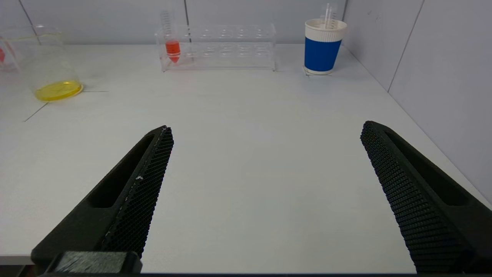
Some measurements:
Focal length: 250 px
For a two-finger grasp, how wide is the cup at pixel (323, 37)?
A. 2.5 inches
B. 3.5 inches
A. 2.5 inches
